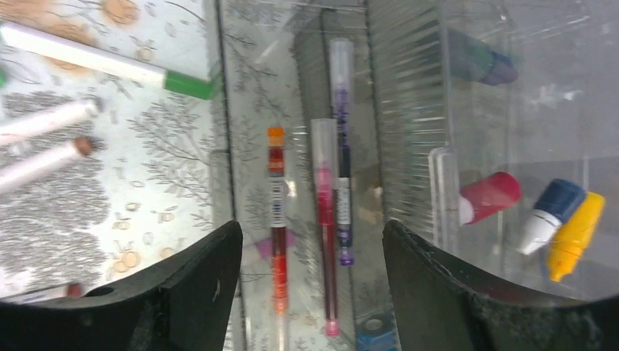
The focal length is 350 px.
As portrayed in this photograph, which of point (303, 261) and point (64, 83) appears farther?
point (303, 261)

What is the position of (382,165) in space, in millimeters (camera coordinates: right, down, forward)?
(37, -5, 173)

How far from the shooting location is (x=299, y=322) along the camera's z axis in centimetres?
29.0

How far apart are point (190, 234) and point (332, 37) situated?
167mm

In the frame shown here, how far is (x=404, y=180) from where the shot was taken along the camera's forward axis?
0.520 ft

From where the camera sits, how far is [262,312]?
0.28 m

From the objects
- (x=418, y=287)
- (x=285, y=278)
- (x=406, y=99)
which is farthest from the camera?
(x=285, y=278)

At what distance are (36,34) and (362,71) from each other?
191 mm

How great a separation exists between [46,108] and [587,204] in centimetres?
33.9

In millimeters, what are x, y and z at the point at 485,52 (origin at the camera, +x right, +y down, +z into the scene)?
(91, -63, 179)

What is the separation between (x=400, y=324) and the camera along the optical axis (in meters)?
0.12

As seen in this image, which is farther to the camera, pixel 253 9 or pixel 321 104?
pixel 253 9

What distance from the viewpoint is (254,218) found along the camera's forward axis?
0.27 meters

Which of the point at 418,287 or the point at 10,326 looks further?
the point at 418,287

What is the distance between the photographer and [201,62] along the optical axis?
246 millimetres

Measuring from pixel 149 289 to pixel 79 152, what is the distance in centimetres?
18.1

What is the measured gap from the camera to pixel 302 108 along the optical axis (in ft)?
0.91

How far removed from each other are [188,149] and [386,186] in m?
0.15

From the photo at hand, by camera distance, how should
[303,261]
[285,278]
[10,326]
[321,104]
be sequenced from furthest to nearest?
[303,261], [321,104], [285,278], [10,326]

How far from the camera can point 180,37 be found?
239mm

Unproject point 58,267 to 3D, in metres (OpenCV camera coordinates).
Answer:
(-0.163, 0.060, 0.223)

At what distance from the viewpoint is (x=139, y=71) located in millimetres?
223

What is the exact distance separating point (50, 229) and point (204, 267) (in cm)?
18.2
